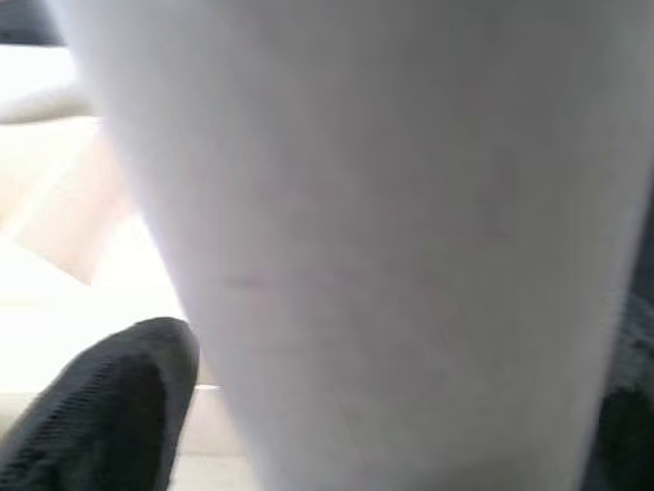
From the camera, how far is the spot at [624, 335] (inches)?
Somewhere near 3 inches.

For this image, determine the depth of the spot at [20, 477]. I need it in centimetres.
6 centimetres.

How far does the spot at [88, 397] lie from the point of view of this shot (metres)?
0.08 metres, roughly.

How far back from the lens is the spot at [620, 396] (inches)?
It's roughly 3 inches from the lens.

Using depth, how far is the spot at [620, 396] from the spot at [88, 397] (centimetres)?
Around 7 centimetres.

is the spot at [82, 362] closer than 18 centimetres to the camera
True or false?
True.

